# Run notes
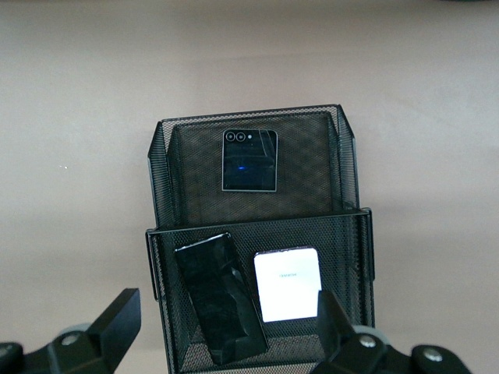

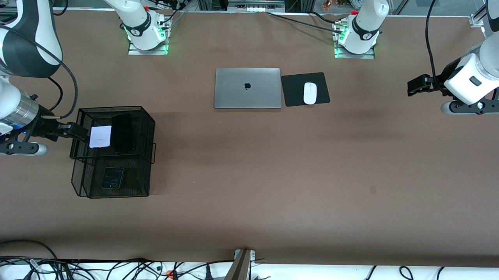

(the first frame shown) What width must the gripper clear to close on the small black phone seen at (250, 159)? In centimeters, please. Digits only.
7.1
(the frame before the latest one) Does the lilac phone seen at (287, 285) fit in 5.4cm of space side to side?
Nope.
